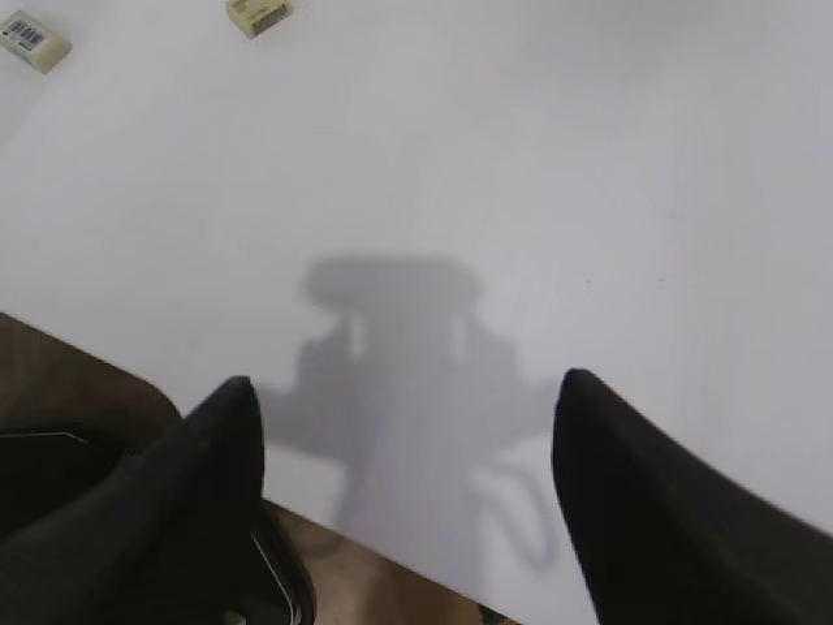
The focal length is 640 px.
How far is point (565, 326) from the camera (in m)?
0.329
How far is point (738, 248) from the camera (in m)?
0.353
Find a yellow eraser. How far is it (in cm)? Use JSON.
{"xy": [24, 35], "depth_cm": 34.8}
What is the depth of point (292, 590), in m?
0.796
